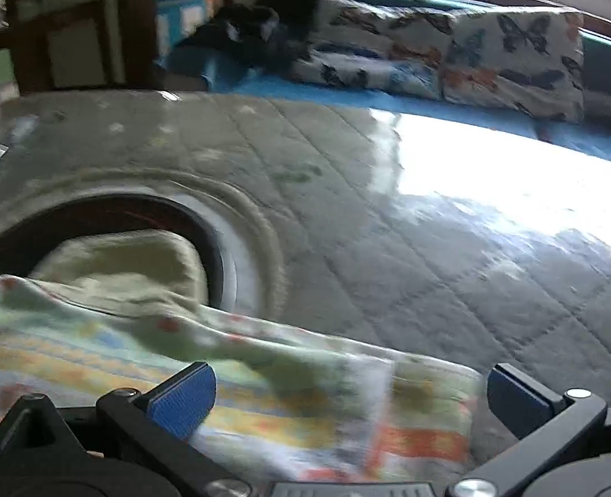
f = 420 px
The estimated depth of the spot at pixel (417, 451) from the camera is 0.133 m.
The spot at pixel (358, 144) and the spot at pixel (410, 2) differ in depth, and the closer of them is the spot at pixel (358, 144).
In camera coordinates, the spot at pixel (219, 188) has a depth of 0.300 m.
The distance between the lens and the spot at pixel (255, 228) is 0.259 m.
